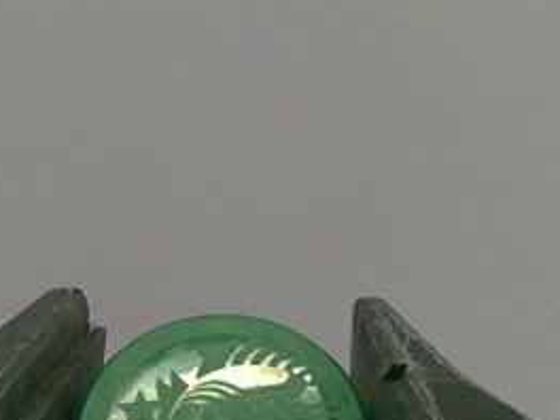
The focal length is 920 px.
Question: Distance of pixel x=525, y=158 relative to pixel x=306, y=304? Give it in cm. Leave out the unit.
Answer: 11.1

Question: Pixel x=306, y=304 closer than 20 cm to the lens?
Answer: no

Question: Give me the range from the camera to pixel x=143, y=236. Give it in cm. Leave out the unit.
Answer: 36.1

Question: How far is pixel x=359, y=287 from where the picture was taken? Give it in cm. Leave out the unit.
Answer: 38.4

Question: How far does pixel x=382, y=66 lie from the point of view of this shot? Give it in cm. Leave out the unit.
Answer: 37.6

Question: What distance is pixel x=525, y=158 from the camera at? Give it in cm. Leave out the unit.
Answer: 39.1

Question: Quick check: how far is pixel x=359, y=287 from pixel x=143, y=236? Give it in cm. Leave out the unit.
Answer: 9.2

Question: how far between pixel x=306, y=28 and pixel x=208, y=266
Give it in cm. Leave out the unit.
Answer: 10.2

